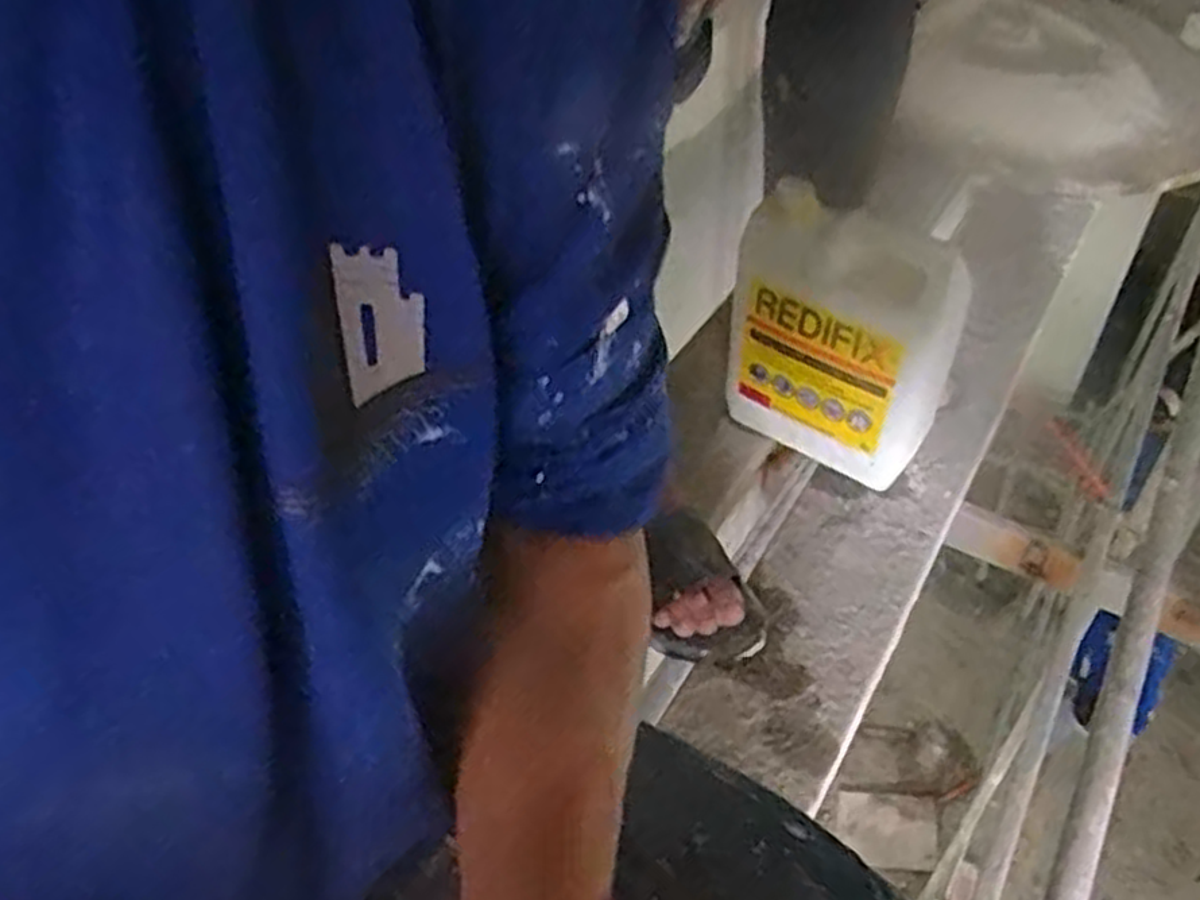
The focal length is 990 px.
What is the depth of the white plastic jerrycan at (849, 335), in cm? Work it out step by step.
Endpoints: (884, 220), (786, 447)
Actual size ≈ 24.8 cm
Apparent size = √((884 − 786)² + (447 − 220)²) = 247 px
Depth = focal length × actual size ÷ apparent size = 990 × 24.8 ÷ 247 = 99.4 cm
